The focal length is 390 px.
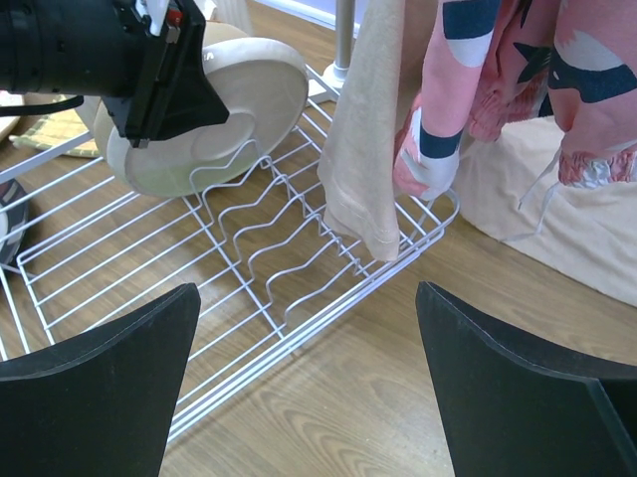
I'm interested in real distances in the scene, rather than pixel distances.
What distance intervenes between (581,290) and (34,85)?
1.638 ft

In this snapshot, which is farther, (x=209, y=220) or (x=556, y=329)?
(x=209, y=220)

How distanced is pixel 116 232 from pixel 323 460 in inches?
13.72

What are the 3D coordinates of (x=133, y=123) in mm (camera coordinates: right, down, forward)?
(-123, -77, 255)

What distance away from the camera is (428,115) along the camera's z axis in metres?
0.152

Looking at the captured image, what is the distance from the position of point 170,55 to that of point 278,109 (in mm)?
167

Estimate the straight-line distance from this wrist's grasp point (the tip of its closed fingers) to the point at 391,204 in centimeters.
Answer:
8.6

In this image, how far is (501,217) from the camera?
1.453 ft

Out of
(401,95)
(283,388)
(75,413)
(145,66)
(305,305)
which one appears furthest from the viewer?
(305,305)

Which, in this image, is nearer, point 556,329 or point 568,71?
point 568,71

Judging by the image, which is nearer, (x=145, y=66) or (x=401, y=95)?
(x=401, y=95)

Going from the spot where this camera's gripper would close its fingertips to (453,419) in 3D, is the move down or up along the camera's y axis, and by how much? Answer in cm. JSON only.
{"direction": "down", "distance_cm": 3.1}

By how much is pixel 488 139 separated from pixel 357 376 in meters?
0.261

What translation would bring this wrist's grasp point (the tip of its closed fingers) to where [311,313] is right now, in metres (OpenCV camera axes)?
(-0.005, 0.058, 0.266)

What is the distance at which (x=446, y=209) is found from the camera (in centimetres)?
47.2

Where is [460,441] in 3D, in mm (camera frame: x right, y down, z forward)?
(37, 54, 103)

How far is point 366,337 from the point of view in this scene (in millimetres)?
401

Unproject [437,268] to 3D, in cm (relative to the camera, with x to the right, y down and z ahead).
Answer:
(12.9, 3.1, 43.4)

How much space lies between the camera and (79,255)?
458mm

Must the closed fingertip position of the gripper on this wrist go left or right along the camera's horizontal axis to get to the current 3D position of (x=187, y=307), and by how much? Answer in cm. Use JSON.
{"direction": "left", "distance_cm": 4.1}

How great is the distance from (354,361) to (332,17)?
0.580 m

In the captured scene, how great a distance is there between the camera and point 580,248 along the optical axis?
1.409ft

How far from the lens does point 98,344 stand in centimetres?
9.0

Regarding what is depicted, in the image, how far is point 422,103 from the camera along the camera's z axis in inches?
6.03

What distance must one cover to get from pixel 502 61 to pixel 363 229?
11.5cm

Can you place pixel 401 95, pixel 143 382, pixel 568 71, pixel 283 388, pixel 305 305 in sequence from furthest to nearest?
pixel 305 305 → pixel 283 388 → pixel 401 95 → pixel 568 71 → pixel 143 382

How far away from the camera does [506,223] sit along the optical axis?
0.444m
